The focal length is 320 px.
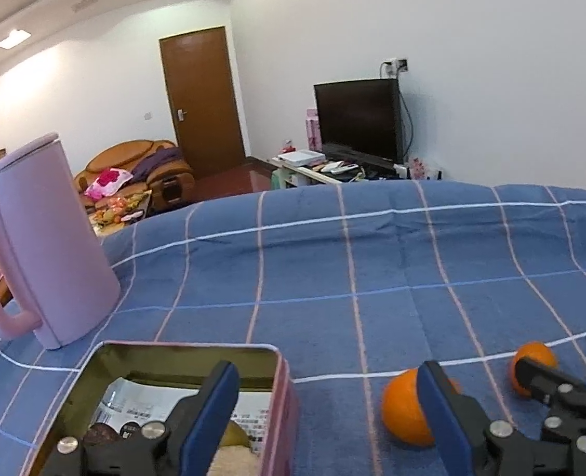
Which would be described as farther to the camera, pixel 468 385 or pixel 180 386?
pixel 180 386

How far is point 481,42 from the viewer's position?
93.3 centimetres

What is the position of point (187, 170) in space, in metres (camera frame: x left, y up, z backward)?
(1.068, 0.706, -3.063)

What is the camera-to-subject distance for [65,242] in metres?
0.273

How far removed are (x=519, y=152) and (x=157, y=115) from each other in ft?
12.758

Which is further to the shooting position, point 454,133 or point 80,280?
point 454,133

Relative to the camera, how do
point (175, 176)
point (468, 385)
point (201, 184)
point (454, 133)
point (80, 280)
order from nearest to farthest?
1. point (468, 385)
2. point (80, 280)
3. point (454, 133)
4. point (175, 176)
5. point (201, 184)

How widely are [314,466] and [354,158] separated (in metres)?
1.786

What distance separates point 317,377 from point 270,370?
0.121 ft

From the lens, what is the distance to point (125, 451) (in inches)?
2.33

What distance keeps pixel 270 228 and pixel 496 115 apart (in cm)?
117.4

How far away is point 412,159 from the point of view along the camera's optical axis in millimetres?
1488

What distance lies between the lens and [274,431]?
12.9 centimetres

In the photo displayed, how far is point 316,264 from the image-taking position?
12.19 inches

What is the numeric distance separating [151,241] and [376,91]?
4.681ft

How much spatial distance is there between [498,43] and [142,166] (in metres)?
3.237

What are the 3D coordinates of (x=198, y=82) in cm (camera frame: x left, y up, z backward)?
(126.7, 205.8, -370.1)

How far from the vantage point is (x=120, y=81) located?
126.73 inches

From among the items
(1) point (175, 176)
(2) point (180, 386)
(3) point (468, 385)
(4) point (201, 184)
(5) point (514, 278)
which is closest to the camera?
(3) point (468, 385)

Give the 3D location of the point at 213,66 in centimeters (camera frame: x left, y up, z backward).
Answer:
(109.2, 230.2, -370.1)

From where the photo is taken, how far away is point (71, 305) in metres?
0.279

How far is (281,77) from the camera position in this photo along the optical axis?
8.905ft

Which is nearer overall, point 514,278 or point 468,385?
point 468,385
